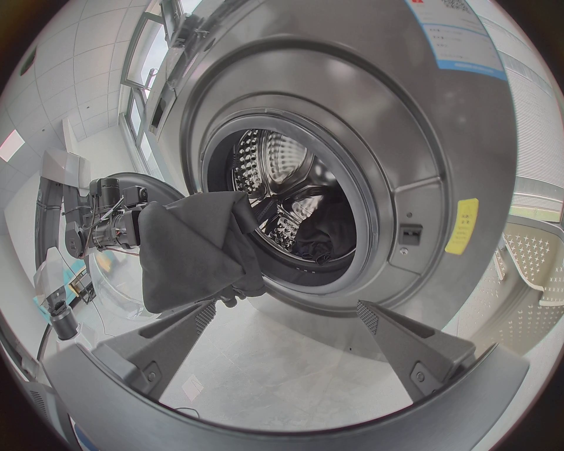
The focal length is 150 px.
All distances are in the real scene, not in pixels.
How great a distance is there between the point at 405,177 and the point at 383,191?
24mm

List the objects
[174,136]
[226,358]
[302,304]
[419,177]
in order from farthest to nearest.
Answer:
[226,358] > [302,304] > [174,136] > [419,177]

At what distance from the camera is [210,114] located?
0.177 meters

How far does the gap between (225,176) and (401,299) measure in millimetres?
363

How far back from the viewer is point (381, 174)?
0.114m

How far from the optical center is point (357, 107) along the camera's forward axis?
0.306 ft

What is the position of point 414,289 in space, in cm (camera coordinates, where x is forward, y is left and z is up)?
(13.9, -15.8, -7.7)

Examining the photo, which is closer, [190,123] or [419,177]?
[419,177]

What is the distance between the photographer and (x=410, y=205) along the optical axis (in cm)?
10.9

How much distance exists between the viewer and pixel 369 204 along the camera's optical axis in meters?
0.133

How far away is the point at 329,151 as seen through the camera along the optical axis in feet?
0.420

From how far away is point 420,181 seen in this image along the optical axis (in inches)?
3.71

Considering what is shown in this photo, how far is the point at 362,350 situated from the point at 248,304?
0.529m

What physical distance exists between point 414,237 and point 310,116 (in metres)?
0.150

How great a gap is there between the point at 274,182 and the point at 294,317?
45.7 centimetres

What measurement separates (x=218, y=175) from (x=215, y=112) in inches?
4.70

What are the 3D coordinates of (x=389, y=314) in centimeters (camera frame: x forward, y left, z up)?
(6.5, -5.8, -4.9)

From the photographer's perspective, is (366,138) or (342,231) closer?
(366,138)

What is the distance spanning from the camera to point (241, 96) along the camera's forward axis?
0.138 metres

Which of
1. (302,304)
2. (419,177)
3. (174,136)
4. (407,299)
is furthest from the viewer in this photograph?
(302,304)

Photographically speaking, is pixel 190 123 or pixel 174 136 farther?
pixel 174 136

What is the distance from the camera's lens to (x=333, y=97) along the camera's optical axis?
0.323ft

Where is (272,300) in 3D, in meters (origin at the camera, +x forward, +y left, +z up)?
(0.411, 0.030, -0.216)
